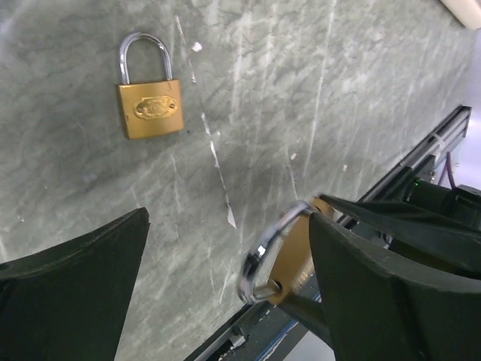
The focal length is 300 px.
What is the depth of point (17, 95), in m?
0.14
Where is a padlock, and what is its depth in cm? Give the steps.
Location: (151, 104)
Opposite edges: (141, 32), (156, 135)
Apparent span = √((156 - 141)² + (135 - 32)²) = 104 px
Real span ≈ 5.8 cm
Depth = focal length × real span / apparent span = 300 × 5.8 / 104 = 16.7 cm
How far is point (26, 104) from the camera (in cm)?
14.2
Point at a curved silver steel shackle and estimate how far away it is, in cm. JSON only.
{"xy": [134, 37], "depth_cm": 16.3}
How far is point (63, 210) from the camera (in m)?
0.17
